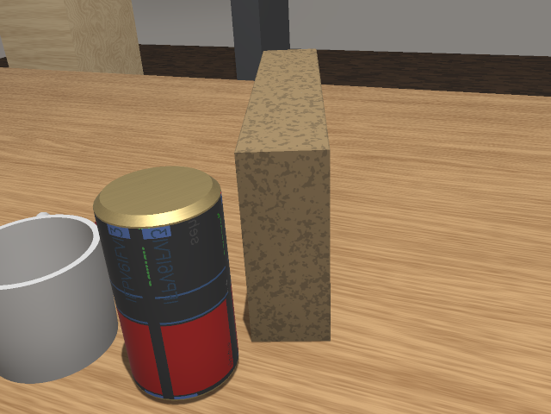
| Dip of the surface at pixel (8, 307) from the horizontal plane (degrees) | 89° |
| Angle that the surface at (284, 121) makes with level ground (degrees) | 0° |
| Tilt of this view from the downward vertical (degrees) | 62° |
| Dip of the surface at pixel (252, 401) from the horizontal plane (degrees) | 0° |
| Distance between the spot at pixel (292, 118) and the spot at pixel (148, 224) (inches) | 5 inches |
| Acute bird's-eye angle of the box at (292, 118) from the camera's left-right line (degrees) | 88° |
